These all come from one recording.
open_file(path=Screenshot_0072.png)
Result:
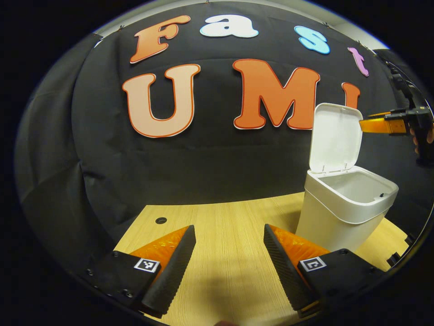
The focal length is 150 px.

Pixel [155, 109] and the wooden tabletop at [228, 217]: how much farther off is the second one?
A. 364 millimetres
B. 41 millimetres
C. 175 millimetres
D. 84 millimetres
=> D
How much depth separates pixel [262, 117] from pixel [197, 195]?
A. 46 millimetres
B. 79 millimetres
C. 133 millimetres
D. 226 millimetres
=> C
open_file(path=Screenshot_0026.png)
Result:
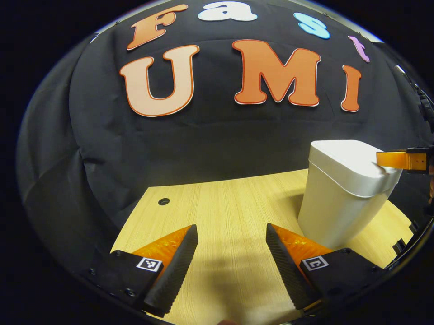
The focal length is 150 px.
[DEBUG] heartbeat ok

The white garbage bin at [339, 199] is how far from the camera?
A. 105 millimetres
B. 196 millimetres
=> B
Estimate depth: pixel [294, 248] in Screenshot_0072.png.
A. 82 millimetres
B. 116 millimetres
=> A
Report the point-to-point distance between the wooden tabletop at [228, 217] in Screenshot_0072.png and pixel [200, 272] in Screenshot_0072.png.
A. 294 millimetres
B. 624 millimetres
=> A
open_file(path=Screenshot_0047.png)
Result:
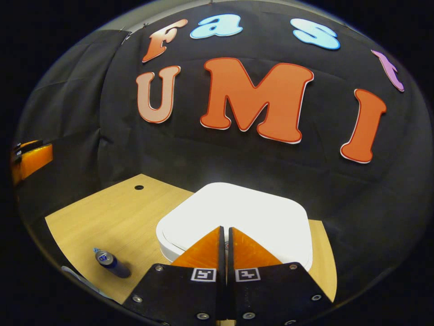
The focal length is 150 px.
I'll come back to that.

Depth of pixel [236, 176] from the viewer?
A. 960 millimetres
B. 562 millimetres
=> B
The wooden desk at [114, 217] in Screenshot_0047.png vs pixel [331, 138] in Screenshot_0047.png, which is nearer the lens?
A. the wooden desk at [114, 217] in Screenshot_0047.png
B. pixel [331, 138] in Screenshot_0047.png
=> B
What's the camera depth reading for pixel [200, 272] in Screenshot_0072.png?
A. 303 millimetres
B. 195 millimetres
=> A
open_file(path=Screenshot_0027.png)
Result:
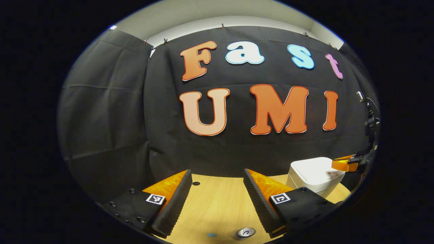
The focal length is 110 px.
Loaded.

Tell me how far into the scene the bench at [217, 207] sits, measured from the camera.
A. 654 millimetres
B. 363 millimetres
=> B
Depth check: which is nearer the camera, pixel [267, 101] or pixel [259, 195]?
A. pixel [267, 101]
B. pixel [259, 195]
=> B
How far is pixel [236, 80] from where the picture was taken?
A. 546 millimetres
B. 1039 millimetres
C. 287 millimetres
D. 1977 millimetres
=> A
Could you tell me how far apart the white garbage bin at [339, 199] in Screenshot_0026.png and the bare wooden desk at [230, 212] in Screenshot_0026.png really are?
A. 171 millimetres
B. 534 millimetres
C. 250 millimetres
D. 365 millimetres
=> D
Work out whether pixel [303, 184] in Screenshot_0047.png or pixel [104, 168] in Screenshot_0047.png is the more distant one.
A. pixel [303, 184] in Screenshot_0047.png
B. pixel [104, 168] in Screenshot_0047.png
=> B
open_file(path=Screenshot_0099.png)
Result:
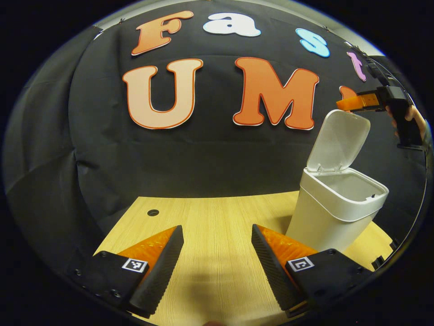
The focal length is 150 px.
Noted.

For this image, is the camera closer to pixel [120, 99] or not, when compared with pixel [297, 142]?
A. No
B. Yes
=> B
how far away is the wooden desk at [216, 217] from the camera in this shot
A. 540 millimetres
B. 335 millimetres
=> A
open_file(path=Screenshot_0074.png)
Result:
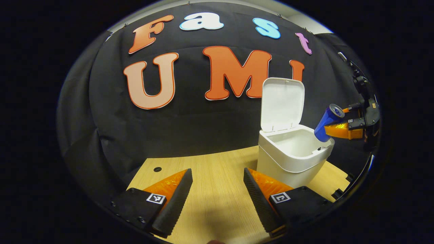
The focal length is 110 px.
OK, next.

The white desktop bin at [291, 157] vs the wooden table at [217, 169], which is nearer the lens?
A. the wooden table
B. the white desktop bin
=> B
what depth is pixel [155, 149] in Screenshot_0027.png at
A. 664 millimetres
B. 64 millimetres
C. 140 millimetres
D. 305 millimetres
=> A
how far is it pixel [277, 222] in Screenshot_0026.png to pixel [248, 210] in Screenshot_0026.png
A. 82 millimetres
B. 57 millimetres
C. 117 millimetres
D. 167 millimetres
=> C
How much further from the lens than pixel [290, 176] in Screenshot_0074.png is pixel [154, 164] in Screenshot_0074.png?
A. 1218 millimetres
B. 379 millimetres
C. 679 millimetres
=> B
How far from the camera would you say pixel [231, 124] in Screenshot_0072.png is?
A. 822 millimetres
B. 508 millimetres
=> B
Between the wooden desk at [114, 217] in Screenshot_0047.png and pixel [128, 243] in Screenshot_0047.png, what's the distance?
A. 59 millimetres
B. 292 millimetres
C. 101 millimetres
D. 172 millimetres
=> D
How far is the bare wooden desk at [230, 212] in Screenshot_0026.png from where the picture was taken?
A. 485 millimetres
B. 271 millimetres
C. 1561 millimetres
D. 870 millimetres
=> A
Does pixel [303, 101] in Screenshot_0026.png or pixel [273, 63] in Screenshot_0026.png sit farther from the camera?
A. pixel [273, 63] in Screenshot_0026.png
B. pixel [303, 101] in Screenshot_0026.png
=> B
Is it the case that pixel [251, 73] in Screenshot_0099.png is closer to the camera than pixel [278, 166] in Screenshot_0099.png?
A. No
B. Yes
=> B
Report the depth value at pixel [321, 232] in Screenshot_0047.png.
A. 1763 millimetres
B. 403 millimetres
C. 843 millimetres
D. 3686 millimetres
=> B
